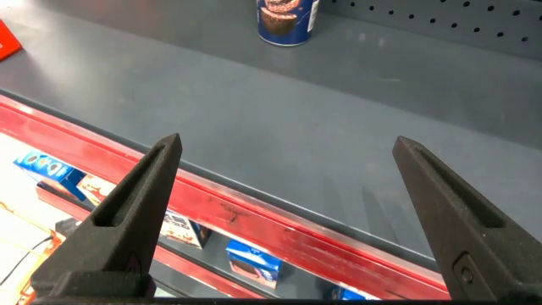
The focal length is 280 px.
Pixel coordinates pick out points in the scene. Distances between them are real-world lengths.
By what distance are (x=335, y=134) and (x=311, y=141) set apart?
2.7 centimetres

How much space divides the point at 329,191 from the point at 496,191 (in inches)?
5.88

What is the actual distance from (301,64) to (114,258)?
0.299m

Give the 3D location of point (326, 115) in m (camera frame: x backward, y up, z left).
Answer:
(-0.285, 0.036, -0.060)

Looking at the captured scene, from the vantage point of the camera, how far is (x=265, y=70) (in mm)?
318

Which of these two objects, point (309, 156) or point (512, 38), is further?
point (512, 38)

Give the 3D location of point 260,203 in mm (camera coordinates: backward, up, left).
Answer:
(-235, -45, 7)

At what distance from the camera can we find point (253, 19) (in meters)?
0.371

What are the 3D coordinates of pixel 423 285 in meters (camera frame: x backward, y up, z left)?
(-0.204, -0.100, -0.116)

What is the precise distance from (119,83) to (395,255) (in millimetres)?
311

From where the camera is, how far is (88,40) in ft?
1.117

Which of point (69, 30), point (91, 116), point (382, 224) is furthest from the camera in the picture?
point (69, 30)

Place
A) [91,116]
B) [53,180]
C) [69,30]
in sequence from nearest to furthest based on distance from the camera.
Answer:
[91,116] < [69,30] < [53,180]

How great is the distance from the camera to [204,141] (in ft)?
0.849

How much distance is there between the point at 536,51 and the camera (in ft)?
1.218

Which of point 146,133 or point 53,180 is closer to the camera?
point 146,133

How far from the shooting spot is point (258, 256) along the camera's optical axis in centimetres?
46.2

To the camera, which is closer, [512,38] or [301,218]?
[301,218]

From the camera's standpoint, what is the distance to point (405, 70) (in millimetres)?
329

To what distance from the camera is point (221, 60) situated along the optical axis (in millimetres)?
323

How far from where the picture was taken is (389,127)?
0.916 feet

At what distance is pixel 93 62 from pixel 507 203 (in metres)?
0.437
